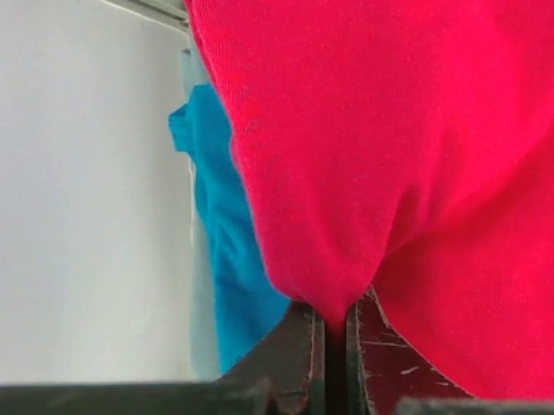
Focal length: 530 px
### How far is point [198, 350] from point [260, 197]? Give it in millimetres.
The estimated distance from point [260, 197] to point [198, 350] is 163mm.

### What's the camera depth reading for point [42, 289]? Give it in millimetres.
Measured from the camera, point [42, 289] is 300mm away.

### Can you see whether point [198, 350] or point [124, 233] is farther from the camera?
In this photo, of point [198, 350] and point [124, 233], the more distant one is point [124, 233].

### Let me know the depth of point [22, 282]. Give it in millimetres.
From the lens, point [22, 282] is about 289mm away.

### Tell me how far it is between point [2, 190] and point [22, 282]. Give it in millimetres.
From point [2, 190] to point [22, 282] it is 49mm.

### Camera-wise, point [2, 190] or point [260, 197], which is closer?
Between point [2, 190] and point [260, 197], the one that comes first in depth is point [260, 197].

